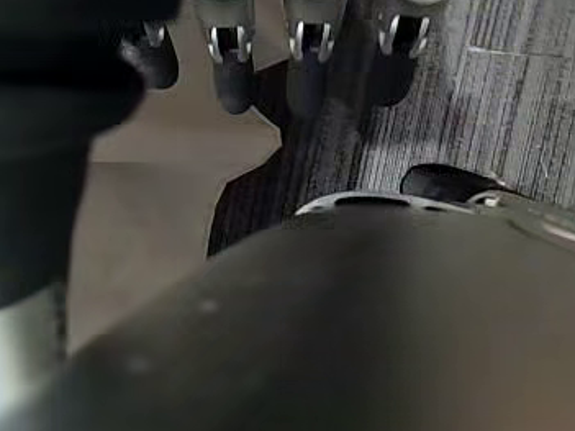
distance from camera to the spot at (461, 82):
57.9 cm
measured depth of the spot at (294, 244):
10.5 cm
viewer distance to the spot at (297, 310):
8.4 cm
